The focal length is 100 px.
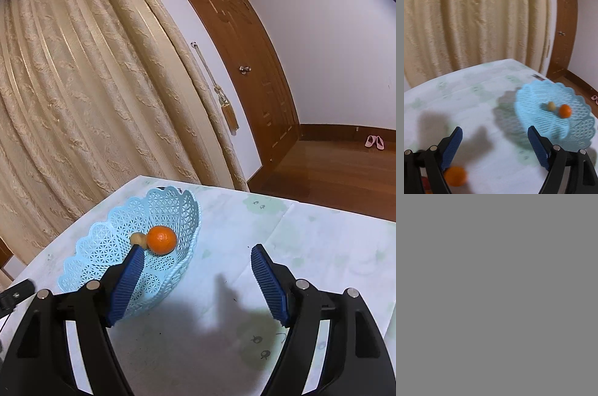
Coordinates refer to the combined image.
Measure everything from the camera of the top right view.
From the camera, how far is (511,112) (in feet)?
0.83

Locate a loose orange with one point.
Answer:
[456, 176]

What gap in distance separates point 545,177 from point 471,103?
0.26 meters

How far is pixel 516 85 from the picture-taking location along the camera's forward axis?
0.34 meters

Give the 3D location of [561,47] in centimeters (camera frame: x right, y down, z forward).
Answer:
(102.8, -84.3, 132.3)

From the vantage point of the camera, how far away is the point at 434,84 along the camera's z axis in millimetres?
326

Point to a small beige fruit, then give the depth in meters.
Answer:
[551, 106], 0.248 meters

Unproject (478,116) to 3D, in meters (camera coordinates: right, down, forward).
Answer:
(-0.055, 0.049, 0.241)

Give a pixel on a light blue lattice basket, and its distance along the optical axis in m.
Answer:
(575, 128), 0.198 m

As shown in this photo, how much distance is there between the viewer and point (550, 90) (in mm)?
276

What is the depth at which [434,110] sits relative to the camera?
247 millimetres

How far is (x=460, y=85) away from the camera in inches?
13.22

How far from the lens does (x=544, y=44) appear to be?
2.618 feet

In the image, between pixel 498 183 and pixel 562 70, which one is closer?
pixel 498 183

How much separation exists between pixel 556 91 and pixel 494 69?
269 millimetres

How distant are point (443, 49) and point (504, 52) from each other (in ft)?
1.48

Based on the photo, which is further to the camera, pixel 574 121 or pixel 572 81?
pixel 572 81

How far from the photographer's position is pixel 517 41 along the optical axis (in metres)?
0.71

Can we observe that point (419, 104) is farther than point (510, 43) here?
No

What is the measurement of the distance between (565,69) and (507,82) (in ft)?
7.33
